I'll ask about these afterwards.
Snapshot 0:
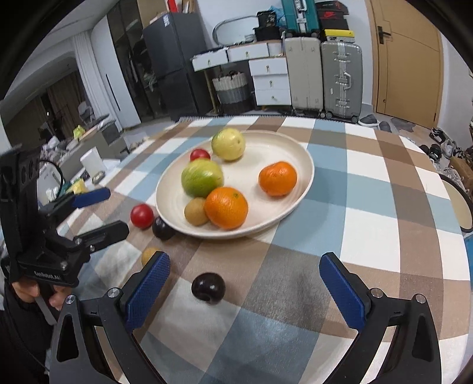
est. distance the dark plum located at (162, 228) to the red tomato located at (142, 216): 40 mm
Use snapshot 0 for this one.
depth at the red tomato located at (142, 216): 191 mm
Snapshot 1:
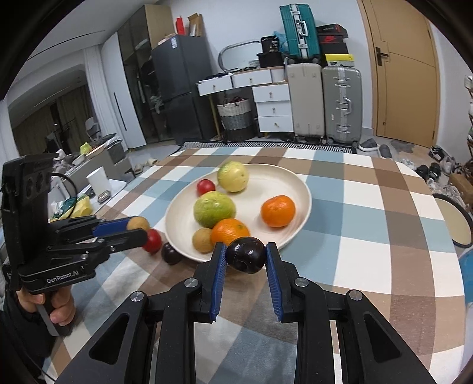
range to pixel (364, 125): 1561 mm
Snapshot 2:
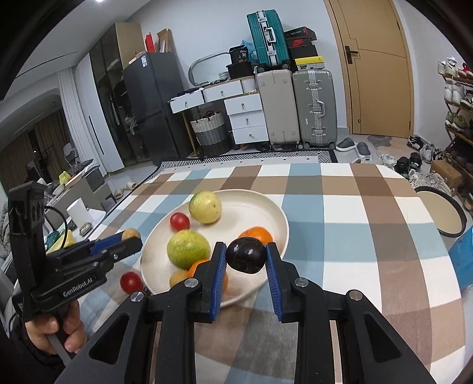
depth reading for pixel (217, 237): 244 mm
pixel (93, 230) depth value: 516 mm
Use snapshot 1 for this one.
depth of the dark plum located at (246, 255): 109 mm
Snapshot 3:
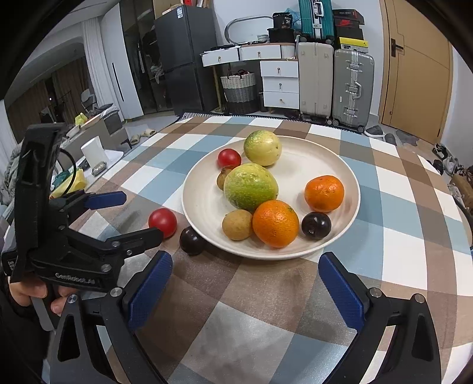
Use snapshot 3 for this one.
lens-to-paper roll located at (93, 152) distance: 496 mm
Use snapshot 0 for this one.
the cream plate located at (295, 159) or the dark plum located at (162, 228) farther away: the cream plate
